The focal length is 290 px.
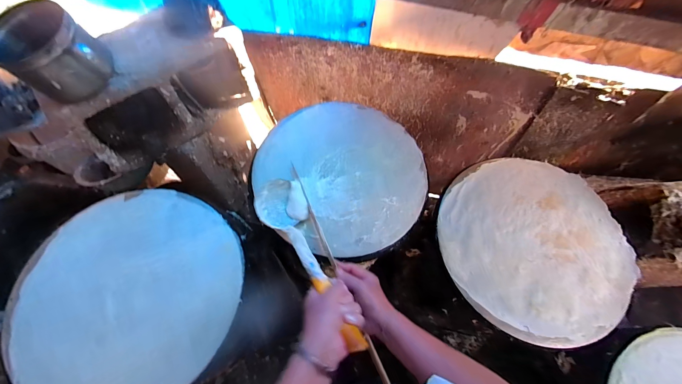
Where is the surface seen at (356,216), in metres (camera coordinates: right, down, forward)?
(0.031, 0.050, 0.590)

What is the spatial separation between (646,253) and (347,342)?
2.535 ft

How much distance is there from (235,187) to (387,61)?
0.598 m

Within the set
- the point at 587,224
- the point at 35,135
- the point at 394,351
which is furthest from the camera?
the point at 35,135

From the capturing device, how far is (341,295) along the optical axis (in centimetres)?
40.8

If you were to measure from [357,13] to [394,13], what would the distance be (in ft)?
0.314

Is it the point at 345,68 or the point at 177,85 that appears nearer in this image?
the point at 177,85

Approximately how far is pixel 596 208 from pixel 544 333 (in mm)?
295

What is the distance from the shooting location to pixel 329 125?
2.165 feet

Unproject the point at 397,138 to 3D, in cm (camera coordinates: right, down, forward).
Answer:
(13.2, -12.3, 68.1)

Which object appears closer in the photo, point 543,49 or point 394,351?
point 394,351

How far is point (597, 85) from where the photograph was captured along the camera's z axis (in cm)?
68.7

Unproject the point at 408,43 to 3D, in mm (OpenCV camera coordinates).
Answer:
(171, -375, 737)

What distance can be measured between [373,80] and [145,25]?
1.803 feet

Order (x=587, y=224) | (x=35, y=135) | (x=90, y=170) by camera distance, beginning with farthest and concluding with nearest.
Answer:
(x=35, y=135) > (x=90, y=170) > (x=587, y=224)

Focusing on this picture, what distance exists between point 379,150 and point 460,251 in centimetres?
27.0

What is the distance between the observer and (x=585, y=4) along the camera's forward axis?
0.522 metres

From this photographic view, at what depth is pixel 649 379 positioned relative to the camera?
49.2 centimetres

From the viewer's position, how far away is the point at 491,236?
58.4cm

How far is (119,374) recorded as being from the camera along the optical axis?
0.453 metres

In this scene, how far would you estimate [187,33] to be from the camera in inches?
22.62

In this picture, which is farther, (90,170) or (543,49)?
(90,170)

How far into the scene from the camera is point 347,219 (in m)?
0.585
